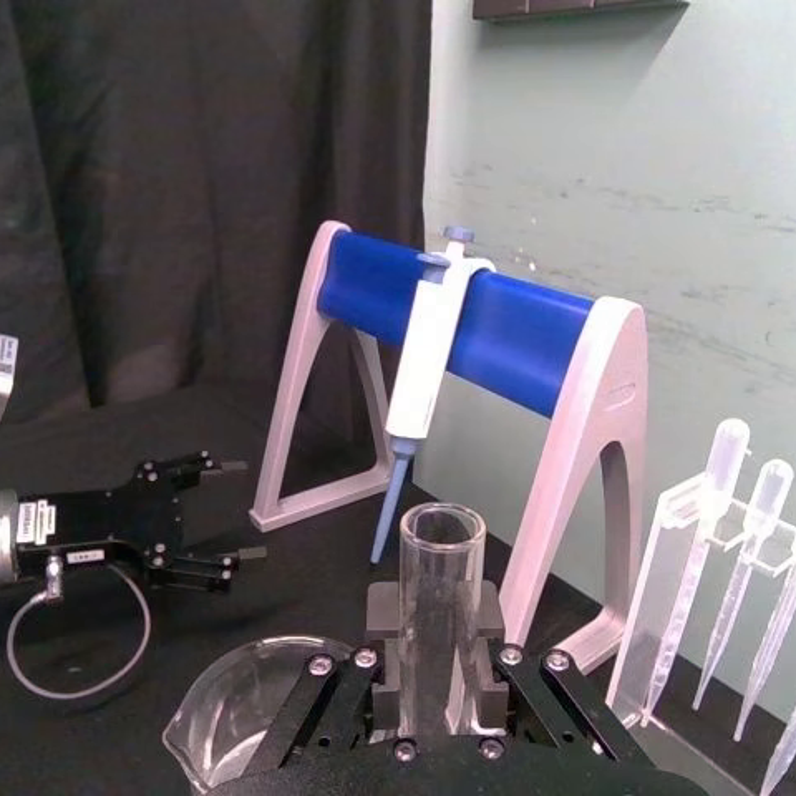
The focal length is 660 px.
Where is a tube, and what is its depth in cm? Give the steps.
Location: (443, 534)
Edge pixels: (402, 619), (477, 620)
Apparent span = sqrt((477 - 402)^2 + (620 - 619)^2) = 75 px
True span ≈ 1.6 cm
Distance = focal length * true span / apparent span = 660 * 1.6 / 75 = 14.1 cm
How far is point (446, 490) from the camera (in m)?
1.15
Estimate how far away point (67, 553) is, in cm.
40.3
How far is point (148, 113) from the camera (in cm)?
74.0
